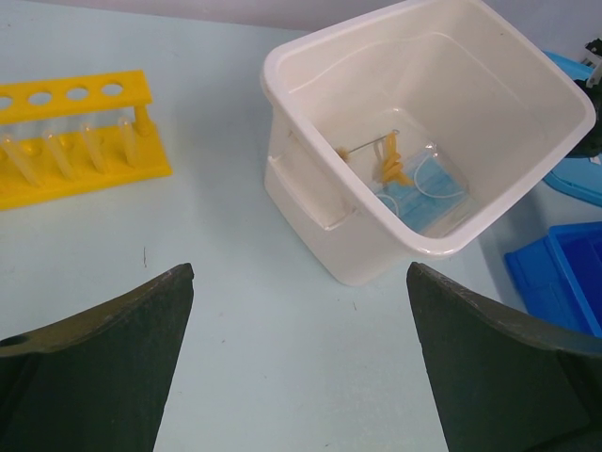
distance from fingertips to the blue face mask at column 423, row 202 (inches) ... 16
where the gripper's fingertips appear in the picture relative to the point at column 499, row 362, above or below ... above
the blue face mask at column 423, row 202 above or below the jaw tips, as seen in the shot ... above
